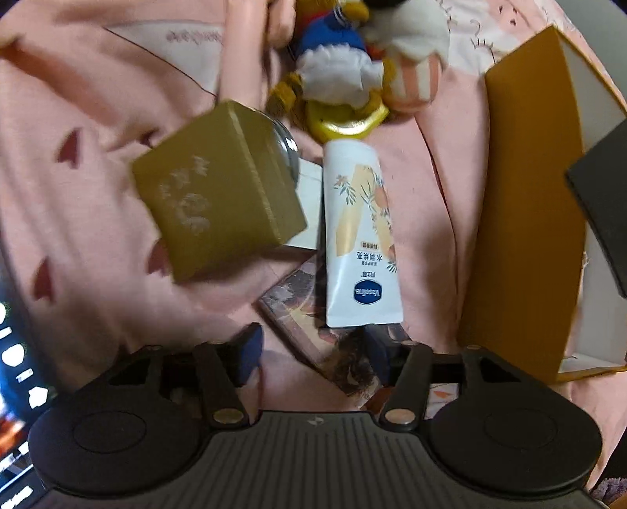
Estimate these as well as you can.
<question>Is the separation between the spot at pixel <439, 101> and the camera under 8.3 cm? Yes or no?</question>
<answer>No.</answer>
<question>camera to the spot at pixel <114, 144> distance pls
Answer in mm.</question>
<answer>That's 98 mm.</answer>
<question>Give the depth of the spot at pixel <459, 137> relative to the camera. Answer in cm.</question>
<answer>Around 20.4 cm.</answer>
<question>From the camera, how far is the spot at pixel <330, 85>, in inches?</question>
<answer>5.5 in.</answer>
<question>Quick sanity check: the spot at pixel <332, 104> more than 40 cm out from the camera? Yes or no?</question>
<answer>No.</answer>
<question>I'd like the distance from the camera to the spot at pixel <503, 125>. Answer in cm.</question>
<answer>It's 20.3 cm away.</answer>
